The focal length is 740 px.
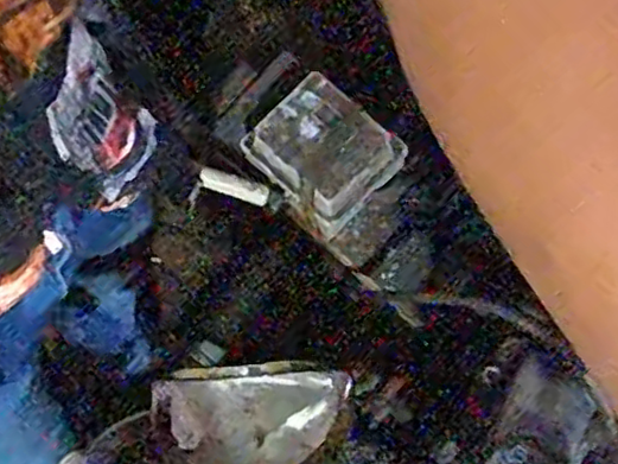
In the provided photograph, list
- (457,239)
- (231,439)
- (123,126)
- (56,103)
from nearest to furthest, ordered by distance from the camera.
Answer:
(56,103) → (123,126) → (231,439) → (457,239)

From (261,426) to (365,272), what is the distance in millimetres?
197

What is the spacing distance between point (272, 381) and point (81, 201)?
0.204 m

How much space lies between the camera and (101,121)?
0.485 m

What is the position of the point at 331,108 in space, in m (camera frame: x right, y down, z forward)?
(0.021, -0.114, 0.690)

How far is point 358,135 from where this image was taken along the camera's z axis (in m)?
0.688

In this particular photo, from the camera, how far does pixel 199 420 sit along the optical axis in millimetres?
573

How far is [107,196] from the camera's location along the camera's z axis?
20.49 inches

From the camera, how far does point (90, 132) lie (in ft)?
1.565

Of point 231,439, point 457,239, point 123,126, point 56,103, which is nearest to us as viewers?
point 56,103

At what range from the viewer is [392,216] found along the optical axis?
70.4 centimetres

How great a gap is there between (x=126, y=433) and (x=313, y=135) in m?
0.309

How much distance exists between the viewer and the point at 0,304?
509 millimetres

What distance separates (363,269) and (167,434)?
0.778 ft

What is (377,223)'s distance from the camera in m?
0.706

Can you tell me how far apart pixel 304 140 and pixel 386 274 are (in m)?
0.146

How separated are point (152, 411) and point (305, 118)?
11.63 inches

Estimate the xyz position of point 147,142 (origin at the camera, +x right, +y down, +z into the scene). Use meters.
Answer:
(-0.115, -0.063, 0.532)

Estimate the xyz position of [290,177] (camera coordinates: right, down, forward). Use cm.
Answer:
(-1.8, -5.0, 68.9)

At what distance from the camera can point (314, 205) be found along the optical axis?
0.686 meters

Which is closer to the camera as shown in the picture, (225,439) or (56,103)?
(56,103)

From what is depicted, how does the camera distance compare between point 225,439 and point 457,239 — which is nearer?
point 225,439

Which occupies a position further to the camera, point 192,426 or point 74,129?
point 192,426
